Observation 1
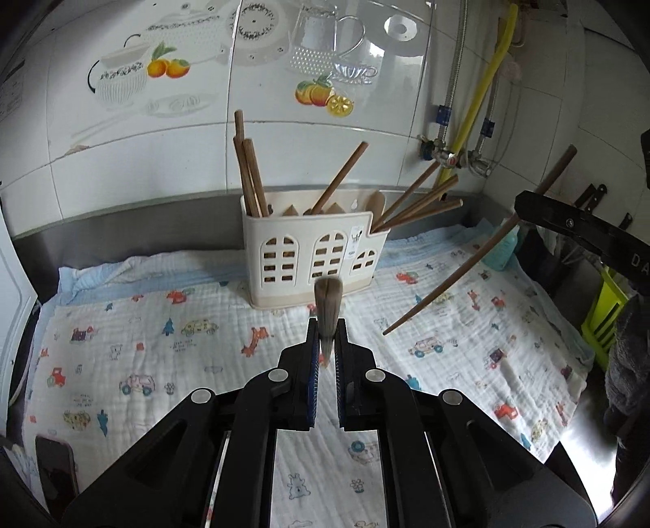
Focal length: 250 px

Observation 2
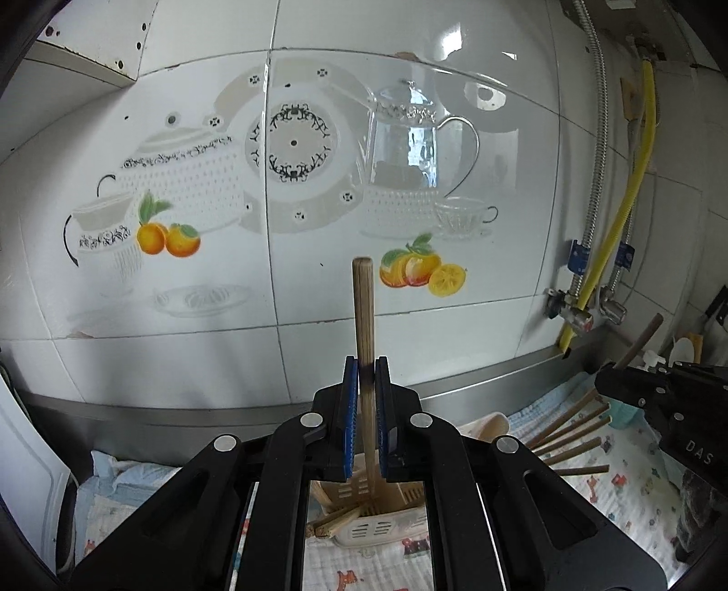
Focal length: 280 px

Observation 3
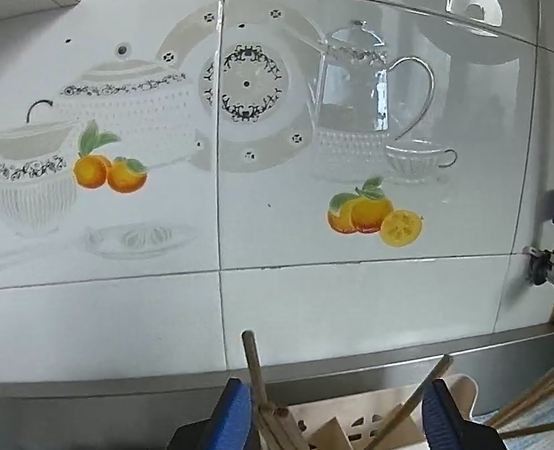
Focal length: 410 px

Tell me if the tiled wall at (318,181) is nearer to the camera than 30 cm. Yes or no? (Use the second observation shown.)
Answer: Yes.
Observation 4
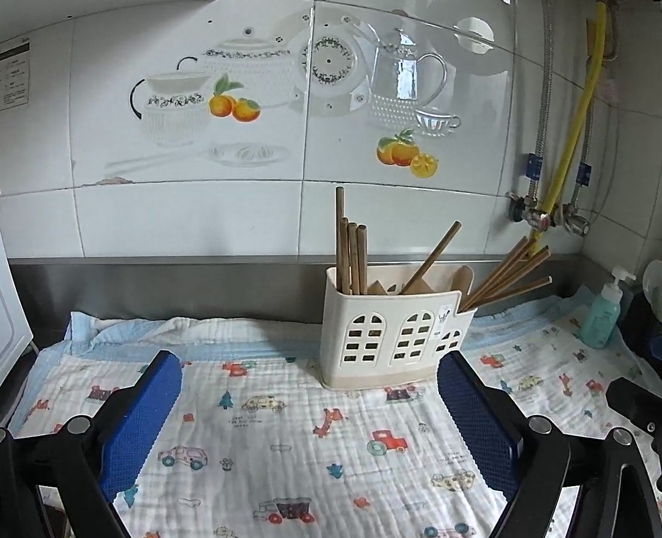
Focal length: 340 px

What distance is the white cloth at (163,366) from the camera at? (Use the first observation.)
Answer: 22.9 cm.
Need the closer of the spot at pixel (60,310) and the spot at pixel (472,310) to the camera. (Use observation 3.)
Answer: The spot at pixel (60,310).
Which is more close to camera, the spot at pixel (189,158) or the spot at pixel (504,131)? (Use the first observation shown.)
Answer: The spot at pixel (189,158).
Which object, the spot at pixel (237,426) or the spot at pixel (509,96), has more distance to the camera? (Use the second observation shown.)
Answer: The spot at pixel (237,426).
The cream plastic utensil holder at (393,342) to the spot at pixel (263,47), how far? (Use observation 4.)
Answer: 39.0 cm.
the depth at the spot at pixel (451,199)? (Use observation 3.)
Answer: 39.1 cm.
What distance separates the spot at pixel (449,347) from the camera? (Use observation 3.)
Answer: 42.8 cm.
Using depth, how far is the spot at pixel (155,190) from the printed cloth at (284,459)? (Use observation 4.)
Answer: 36.2 cm.
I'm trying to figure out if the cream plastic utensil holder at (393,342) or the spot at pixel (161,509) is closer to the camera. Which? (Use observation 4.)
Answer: The spot at pixel (161,509).
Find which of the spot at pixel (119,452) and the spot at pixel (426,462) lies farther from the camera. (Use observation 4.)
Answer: The spot at pixel (426,462).
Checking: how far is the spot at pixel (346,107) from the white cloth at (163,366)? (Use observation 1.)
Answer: 45.1 cm.
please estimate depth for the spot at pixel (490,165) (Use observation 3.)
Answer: 38.9 cm.
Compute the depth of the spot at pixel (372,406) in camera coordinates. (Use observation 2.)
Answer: 11.6 cm.
